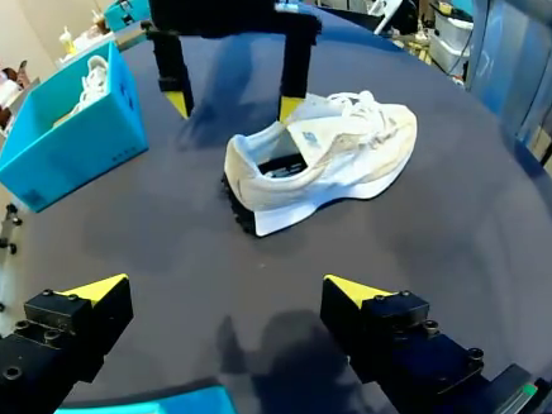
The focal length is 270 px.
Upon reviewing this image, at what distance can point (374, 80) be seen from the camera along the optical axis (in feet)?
1.556

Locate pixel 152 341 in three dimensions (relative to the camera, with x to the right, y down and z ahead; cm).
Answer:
(-14.2, 17.0, 27.4)

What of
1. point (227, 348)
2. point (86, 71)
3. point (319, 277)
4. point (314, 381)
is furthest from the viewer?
point (86, 71)

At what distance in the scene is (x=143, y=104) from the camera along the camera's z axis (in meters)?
0.531

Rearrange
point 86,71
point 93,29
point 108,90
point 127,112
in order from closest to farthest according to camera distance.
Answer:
point 108,90 < point 127,112 < point 86,71 < point 93,29

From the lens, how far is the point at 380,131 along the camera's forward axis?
0.300 meters

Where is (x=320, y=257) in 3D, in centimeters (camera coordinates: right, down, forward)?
(5.5, 6.1, 31.5)

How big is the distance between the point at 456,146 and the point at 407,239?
8.08 inches

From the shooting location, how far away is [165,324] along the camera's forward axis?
285 millimetres

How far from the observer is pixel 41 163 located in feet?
1.095

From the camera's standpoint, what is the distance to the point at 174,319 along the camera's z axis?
0.288 meters

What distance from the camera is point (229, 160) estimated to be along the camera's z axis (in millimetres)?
267

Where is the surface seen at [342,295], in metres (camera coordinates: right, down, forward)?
(0.028, 0.036, 0.103)

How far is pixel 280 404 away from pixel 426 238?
0.843 ft

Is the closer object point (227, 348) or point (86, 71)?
point (227, 348)

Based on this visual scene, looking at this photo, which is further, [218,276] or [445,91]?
[445,91]

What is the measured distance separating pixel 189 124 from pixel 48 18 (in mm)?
2437

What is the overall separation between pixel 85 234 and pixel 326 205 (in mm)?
382

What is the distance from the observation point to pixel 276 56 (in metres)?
0.561

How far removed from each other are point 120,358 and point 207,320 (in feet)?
0.429

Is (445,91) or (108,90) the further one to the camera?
(445,91)

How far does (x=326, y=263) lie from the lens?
12.19 inches
